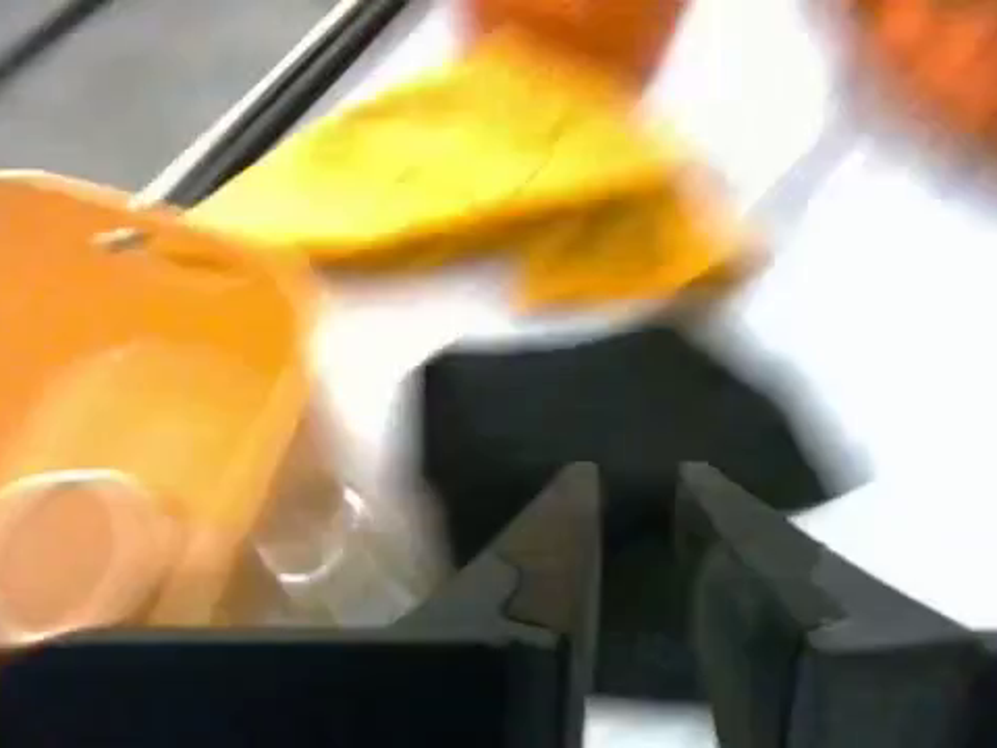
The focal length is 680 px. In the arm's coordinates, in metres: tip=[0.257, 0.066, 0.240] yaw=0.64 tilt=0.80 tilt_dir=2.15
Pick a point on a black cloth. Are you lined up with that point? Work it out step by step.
Black cloth: pixel (624, 402)
Where the gripper would land if it went straight down: (574, 634)
Offset right in the image: about 0.022 m
Offset up in the image: about 0.102 m
Image right, in the arm's axes = (cos(yaw), sin(yaw)) = (cos(0.64), sin(0.64)) = (0.802, 0.597)
Image up, in the arm's axes = (-sin(yaw), cos(yaw)) = (-0.597, 0.802)
Move = offset right * image right + offset up * image up = 0.022 * (0.802, 0.597) + 0.102 * (-0.597, 0.802) = (-0.043, 0.095) m
New position = tip + move = (0.257, 0.066) + (-0.043, 0.095) = (0.214, 0.161) m
Distance to move = sqrt((-0.043)^2 + 0.095^2) = 0.104 m
Lined up (within 0.02 m)? 0.104 >= 0.02, so no
